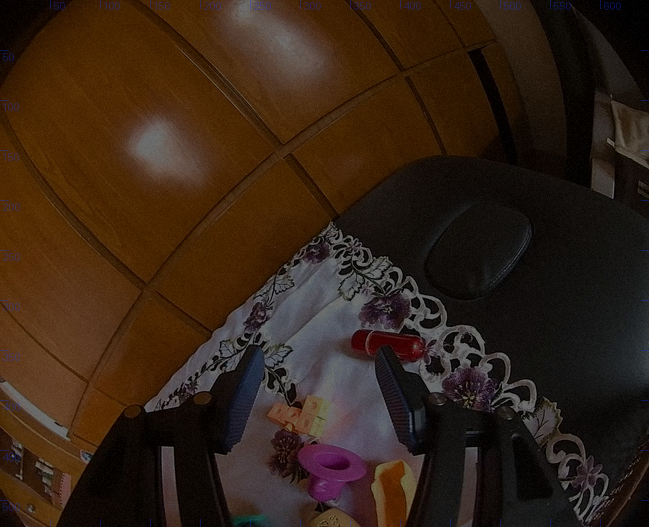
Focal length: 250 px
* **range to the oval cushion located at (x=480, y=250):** 23.6 cm
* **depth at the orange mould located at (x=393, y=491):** 12.9 cm
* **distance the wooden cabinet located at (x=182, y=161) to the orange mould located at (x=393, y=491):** 52.1 cm
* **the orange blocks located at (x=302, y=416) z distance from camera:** 21.5 cm
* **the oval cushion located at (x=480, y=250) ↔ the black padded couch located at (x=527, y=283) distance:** 7.1 cm
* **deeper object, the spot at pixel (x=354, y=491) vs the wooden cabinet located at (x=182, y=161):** The wooden cabinet located at (x=182, y=161)
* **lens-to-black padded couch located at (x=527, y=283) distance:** 17.8 cm
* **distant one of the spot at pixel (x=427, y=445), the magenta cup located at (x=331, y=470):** The magenta cup located at (x=331, y=470)
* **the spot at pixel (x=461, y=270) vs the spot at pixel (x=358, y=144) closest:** The spot at pixel (x=461, y=270)
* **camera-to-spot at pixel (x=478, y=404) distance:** 14.6 cm
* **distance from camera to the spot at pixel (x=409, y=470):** 13.6 cm
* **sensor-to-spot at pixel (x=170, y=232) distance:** 39.8 cm
